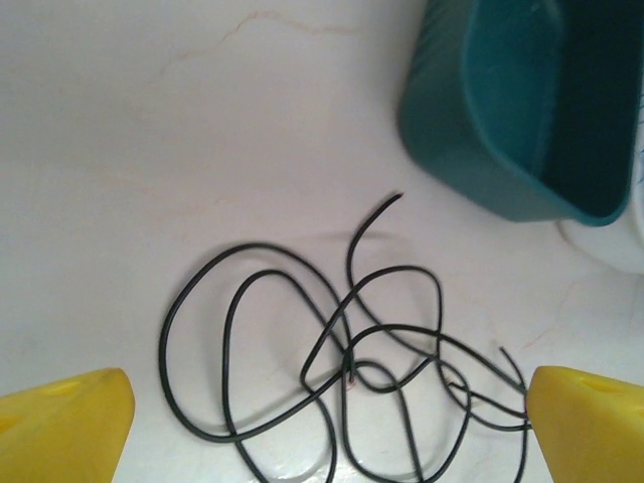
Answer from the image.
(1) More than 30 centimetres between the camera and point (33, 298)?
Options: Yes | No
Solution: No
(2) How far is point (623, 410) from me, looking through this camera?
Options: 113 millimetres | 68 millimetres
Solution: 68 millimetres
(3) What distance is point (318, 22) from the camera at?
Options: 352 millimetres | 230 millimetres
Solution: 230 millimetres
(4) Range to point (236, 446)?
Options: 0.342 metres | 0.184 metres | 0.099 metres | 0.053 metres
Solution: 0.184 metres
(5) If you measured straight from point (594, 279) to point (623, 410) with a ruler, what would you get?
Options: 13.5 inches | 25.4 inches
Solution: 13.5 inches
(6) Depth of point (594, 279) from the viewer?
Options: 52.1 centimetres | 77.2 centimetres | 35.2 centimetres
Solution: 35.2 centimetres
